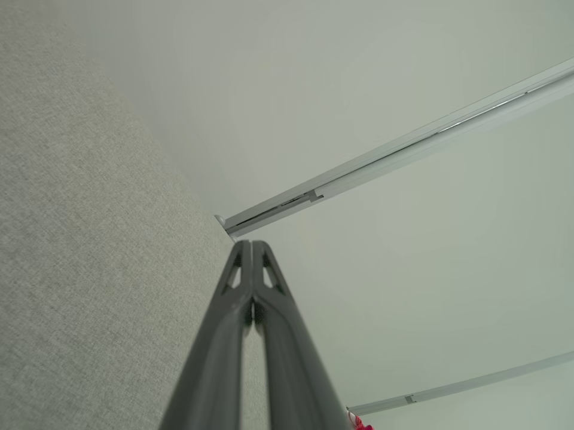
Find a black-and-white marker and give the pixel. I can't tell, because I don't see any black-and-white marker.
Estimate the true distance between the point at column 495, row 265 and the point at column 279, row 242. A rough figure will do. 25in
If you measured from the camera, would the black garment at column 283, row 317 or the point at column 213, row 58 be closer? I can't see the black garment here.
